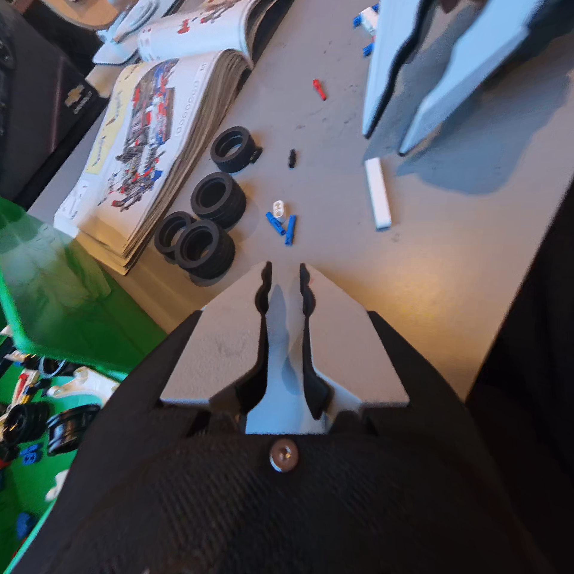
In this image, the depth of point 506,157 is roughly 0.143 meters.
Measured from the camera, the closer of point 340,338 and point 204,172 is point 340,338.
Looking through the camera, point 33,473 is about 0.195 meters away.
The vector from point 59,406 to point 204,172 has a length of 0.249 meters.
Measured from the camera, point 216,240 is 0.177 meters away.
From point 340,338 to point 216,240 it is 0.129 meters.
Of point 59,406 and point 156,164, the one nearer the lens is point 59,406.
